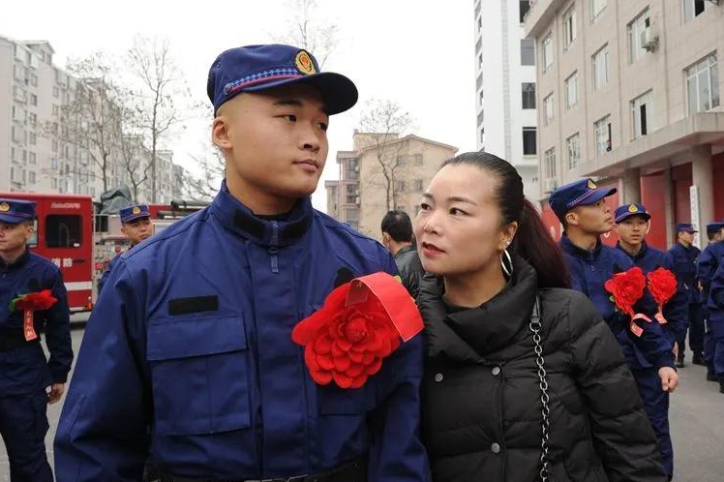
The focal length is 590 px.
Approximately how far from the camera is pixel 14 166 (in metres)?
58.0

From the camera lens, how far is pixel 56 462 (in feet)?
4.77

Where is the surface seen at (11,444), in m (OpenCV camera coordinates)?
(-2.36, 1.37, 3.93)

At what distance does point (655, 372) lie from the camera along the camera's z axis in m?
4.07

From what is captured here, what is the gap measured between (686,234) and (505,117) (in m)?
34.8

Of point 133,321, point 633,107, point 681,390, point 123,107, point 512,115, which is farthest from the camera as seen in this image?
point 512,115

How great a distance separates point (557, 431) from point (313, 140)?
3.65ft

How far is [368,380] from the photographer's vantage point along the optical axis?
166 cm

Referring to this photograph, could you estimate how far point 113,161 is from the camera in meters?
33.7

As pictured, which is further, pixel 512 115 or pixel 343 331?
pixel 512 115

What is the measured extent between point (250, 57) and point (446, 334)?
3.31 ft

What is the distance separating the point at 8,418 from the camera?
12.9 ft

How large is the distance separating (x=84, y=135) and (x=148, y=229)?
2417 centimetres

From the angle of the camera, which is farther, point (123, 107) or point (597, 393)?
point (123, 107)

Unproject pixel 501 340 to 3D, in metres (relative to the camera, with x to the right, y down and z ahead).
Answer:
(0.43, 0.31, 1.85)

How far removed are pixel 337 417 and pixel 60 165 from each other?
6936 cm

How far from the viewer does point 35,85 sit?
6144cm

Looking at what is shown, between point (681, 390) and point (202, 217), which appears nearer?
point (202, 217)

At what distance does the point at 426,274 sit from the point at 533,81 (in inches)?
1767

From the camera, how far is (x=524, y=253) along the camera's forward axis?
2.16 meters

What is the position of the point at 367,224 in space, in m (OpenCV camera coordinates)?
(0.57, -1.86, 65.55)

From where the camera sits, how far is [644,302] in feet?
13.3

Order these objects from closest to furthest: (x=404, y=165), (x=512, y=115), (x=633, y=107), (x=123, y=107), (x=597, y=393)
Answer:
(x=597, y=393) → (x=633, y=107) → (x=123, y=107) → (x=512, y=115) → (x=404, y=165)
